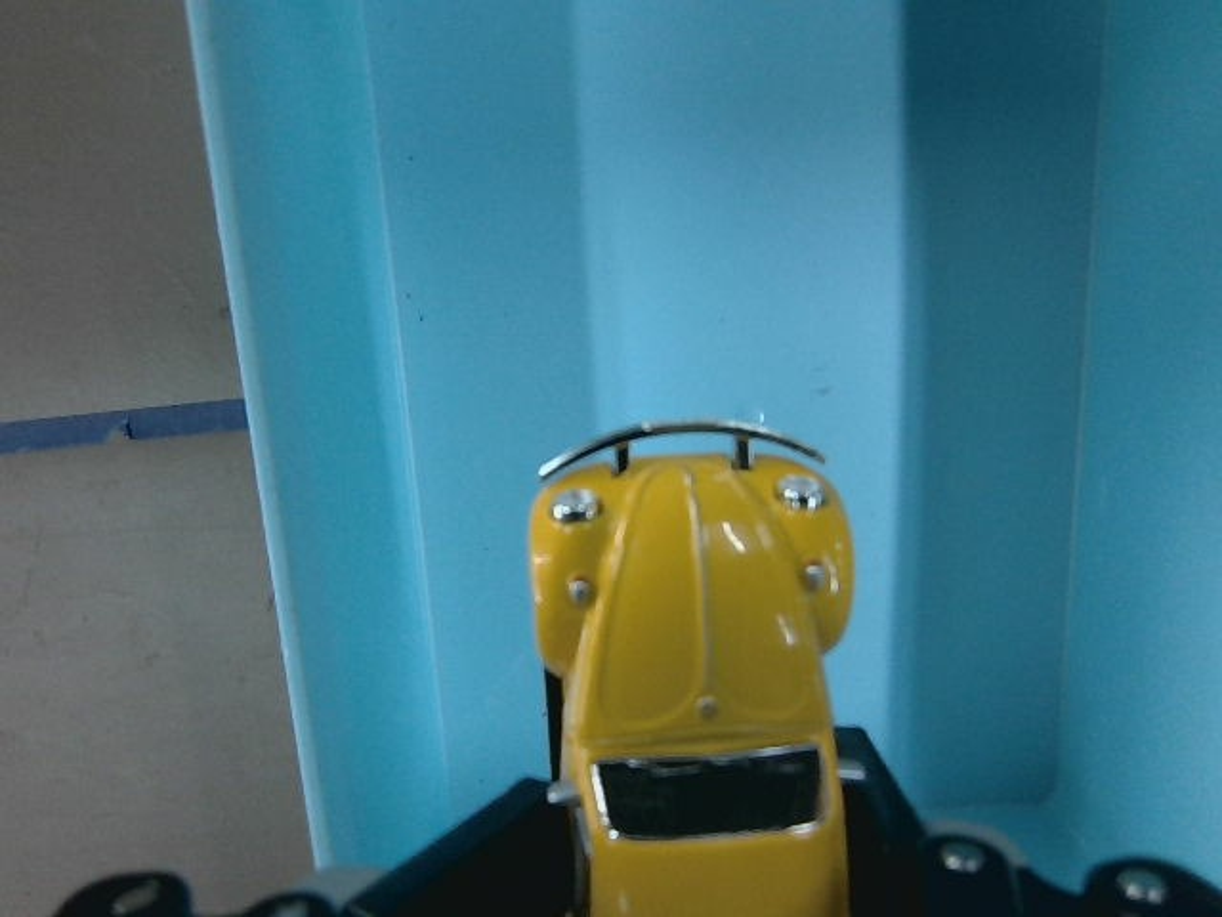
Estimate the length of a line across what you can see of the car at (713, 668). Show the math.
True size ≈ 3.9 cm
Edges: (548, 668), (821, 668)
Size in pixels = 821 - 548 = 273 px
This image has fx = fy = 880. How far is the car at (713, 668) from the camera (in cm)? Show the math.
Depth = focal length * true size / size in pixels = 880 * 3.9 / 273 = 12.6 cm
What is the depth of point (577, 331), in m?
0.272
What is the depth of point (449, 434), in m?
0.279
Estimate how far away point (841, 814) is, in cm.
11.7
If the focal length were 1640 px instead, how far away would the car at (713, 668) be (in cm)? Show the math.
Depth = focal length * true size / size in pixels = 1640 * 3.9 / 273 = 23.4 cm
